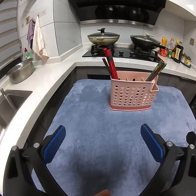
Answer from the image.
Q: distance between the blue-grey mat at (102, 135) and the spot at (79, 135) in mm?
79mm

depth check: the pink perforated utensil basket at (133, 94) beyond the spot at (166, 68)? Write 1 for yes and 0 for no.
0

Depth reading at the blue-grey mat at (102, 135) in mm?
295mm

Estimate how far the pink perforated utensil basket at (133, 94) lies from the spot at (166, 68) in the physical scene. Measure in mm.
542mm

Give me the depth of the spot at (164, 115). Measure in mm.
323mm

